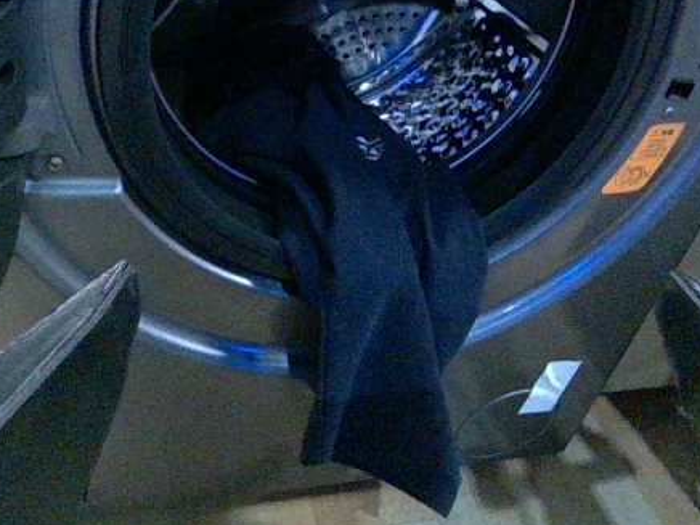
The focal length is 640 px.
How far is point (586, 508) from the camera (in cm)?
69.2
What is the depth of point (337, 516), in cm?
63.1
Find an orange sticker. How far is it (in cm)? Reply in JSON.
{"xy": [660, 140], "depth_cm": 45.5}
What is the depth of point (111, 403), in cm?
9.2
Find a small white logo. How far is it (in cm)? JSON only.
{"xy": [371, 148], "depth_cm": 53.2}
